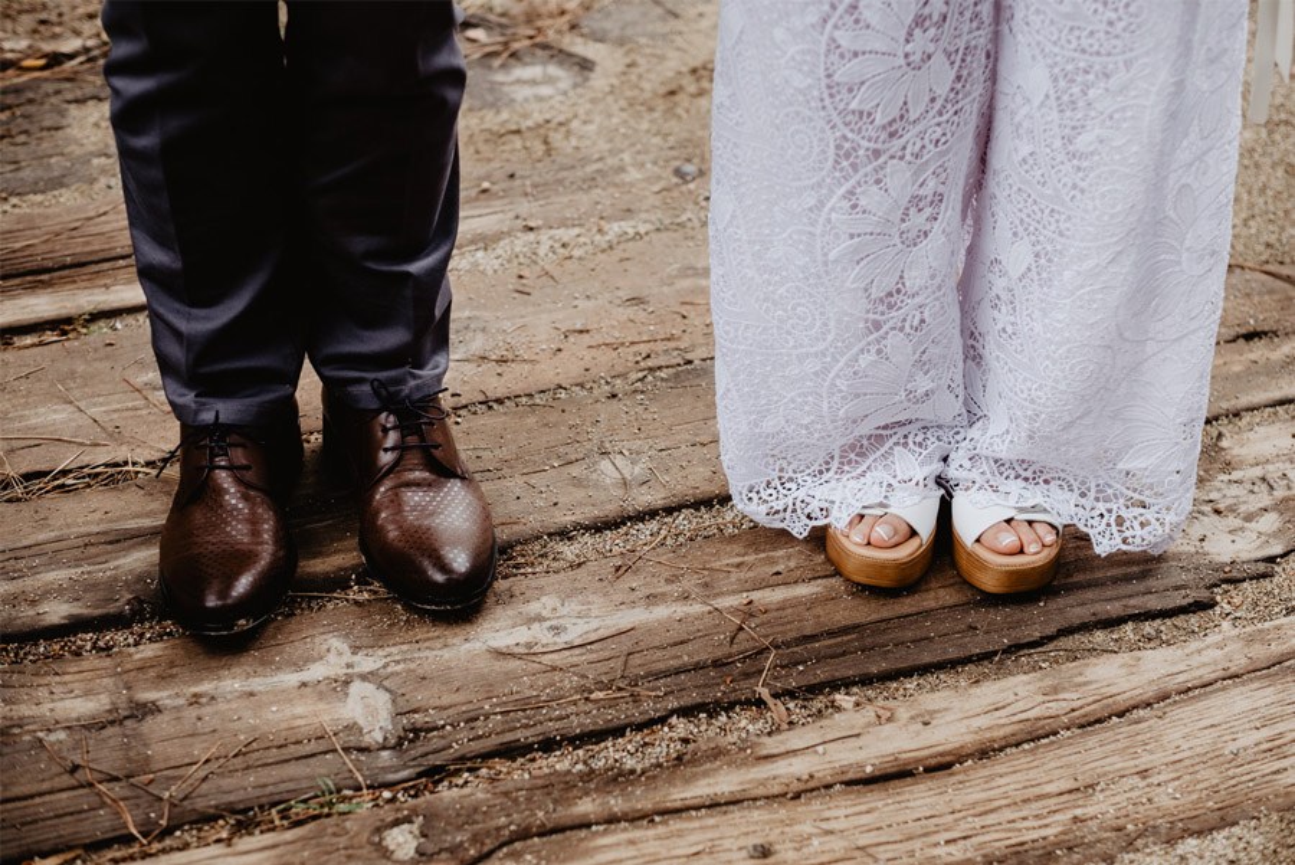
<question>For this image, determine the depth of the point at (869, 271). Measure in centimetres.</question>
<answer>approximately 124.5 cm</answer>
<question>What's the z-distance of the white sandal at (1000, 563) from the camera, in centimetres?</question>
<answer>approximately 132.3 cm</answer>
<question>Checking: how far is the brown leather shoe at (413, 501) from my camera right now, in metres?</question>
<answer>approximately 1.326 m</answer>
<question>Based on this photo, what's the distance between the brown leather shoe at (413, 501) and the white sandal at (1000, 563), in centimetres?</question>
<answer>approximately 47.6 cm</answer>
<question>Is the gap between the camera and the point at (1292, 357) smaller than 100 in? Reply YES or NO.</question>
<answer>YES</answer>
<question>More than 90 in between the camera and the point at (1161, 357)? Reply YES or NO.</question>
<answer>NO</answer>
